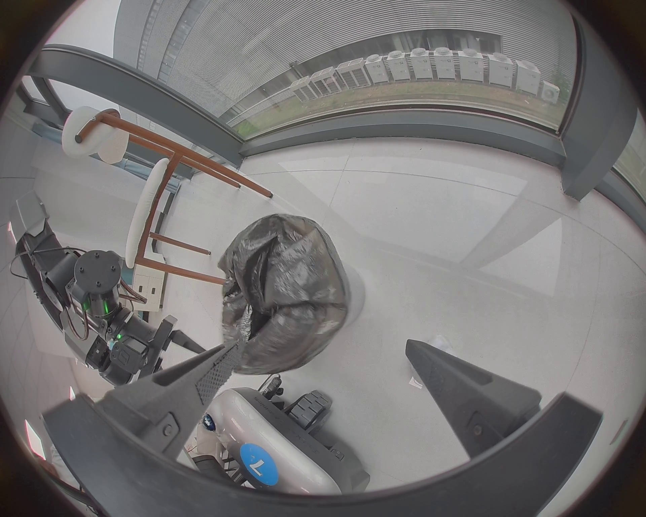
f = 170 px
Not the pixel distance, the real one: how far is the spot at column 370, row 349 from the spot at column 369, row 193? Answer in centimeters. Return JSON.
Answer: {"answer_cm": 40.0}
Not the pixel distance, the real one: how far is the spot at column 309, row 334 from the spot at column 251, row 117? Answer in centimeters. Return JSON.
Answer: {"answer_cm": 94.5}
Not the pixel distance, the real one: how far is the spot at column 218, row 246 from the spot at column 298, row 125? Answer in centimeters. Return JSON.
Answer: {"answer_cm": 70.6}
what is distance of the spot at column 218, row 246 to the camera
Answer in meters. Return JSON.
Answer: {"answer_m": 0.843}
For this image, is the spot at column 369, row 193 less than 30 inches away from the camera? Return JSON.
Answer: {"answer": true}
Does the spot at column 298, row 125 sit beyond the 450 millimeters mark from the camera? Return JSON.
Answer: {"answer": true}
